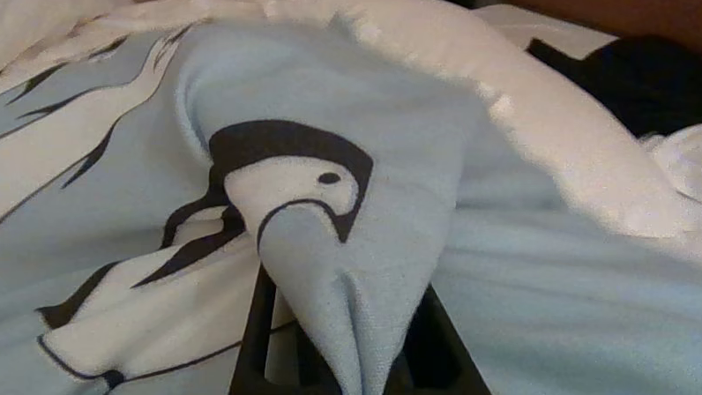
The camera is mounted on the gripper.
1. I need the actual distance from the surface at (537, 25) to the surface at (649, 59), not the on-screen one. Use cm. Round it.
38
2. Estimate the distance that separates the surface at (632, 75) and the surface at (669, 155). Use cm. Round it.
36
3. Find the depth of the surface at (537, 25). Use cm. Round it.
164
4. camera to the surface at (649, 59) distance pls
Use cm. Round it.
133
5. How far into the scene is the surface at (632, 75), counting from the camera? Use cm. Round it.
126
